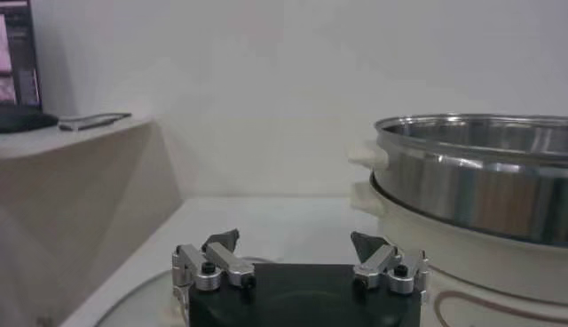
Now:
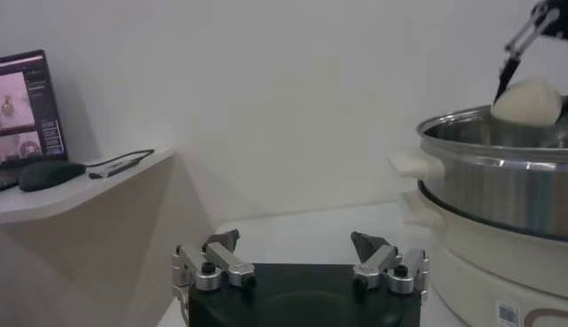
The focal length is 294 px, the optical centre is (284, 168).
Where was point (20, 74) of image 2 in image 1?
[2, 17]
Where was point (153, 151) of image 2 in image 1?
[129, 115]
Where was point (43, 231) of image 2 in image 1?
[8, 182]
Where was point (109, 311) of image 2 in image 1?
[68, 270]
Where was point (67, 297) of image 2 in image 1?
[27, 251]
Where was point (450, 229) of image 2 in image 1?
[387, 216]
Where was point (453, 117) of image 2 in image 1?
[411, 120]
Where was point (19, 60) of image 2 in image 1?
[1, 3]
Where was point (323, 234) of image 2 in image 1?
[284, 216]
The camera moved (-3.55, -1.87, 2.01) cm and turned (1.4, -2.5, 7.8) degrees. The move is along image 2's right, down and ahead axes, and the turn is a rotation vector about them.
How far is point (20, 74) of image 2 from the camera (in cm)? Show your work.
Match in image 1: (2, 17)
Lens distortion: small
Without the rotation = (2, 17) rotated by (-1.4, 2.5, -7.8) degrees = (12, 68)
Disparity in x = 12 - 20 = -8 px, too small to triangulate
Depth: about 67.3 cm
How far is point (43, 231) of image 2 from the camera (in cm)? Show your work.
Match in image 1: (8, 182)
Lens distortion: small
Without the rotation = (8, 182) rotated by (-1.4, 2.5, -7.8) degrees = (35, 224)
Disparity in x = 35 - 43 = -8 px, too small to triangulate
Depth: about 81.0 cm
